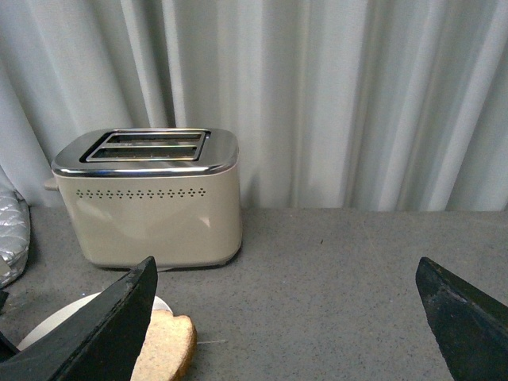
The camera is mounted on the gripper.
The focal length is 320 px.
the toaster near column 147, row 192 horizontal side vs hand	left
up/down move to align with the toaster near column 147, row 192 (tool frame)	13.2 centimetres down
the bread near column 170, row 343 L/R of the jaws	left
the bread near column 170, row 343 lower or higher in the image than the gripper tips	lower
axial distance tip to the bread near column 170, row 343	14.5 centimetres
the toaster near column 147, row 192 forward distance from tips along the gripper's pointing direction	27.7 centimetres
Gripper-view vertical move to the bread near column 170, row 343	down
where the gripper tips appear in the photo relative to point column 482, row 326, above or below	above
